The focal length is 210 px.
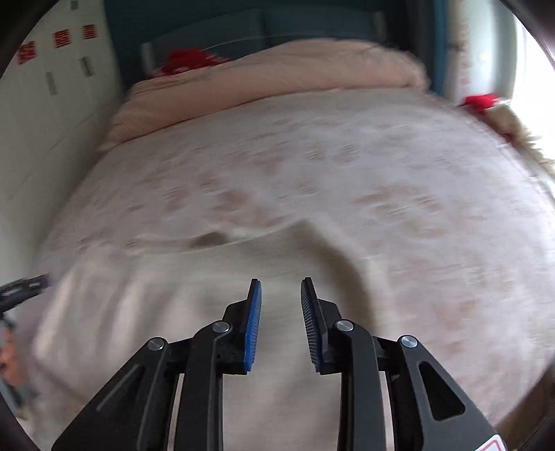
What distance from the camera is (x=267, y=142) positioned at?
49.2 cm

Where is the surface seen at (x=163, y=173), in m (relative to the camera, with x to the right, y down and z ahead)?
(-0.286, -0.154, 0.469)

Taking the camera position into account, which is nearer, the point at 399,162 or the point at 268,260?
the point at 268,260

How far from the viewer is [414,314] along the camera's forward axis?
208 mm

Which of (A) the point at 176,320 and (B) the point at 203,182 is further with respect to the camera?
(B) the point at 203,182

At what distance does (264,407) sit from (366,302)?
152 millimetres

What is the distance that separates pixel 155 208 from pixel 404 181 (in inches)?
19.29

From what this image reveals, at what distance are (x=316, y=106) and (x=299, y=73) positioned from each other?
305 millimetres

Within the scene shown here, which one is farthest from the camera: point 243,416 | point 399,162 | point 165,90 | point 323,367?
point 165,90

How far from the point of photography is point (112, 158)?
2.147ft

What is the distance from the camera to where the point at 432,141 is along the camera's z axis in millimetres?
464

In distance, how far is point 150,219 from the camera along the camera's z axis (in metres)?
0.35

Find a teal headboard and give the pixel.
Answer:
[242, 31]

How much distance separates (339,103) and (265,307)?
0.76 metres

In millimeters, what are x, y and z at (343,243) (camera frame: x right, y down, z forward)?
(87, 11, 275)

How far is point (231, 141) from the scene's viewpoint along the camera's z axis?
1.717ft

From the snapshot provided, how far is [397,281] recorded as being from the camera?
0.24 m

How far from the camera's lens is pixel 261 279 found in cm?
25.4
